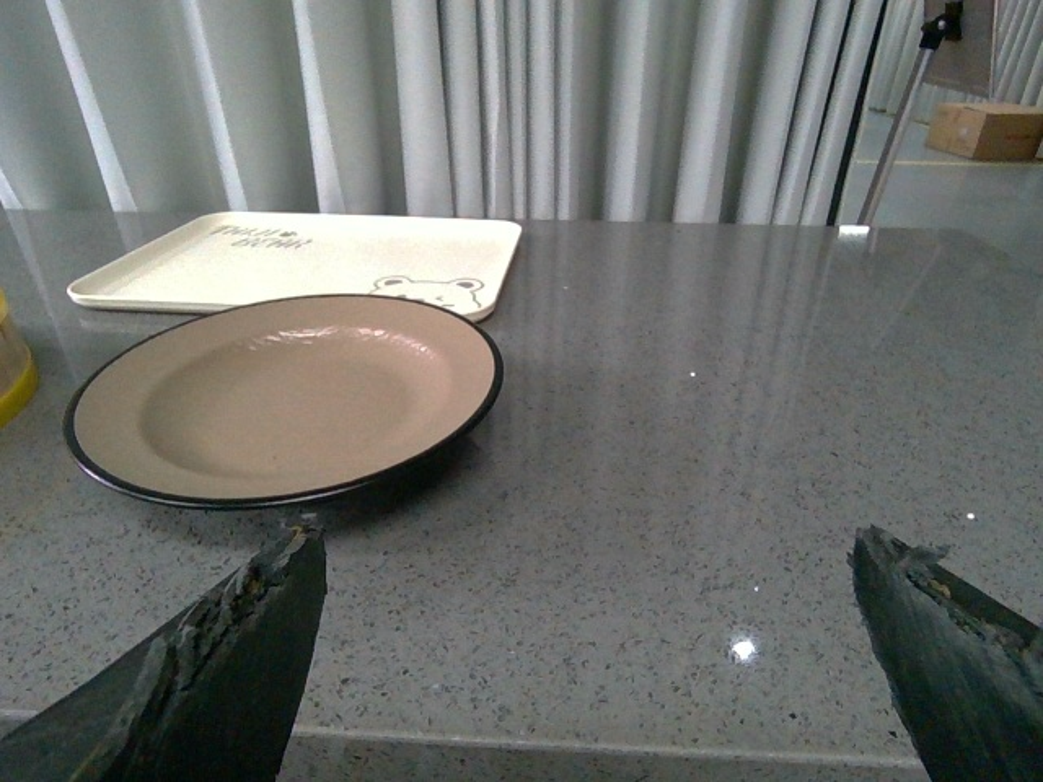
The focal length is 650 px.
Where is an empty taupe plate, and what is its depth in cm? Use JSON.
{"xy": [279, 391], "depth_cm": 39.8}
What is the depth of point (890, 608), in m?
0.091
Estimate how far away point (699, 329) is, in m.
0.526
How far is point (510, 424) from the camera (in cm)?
40.3
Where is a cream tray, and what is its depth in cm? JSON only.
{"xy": [245, 261], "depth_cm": 65.8}
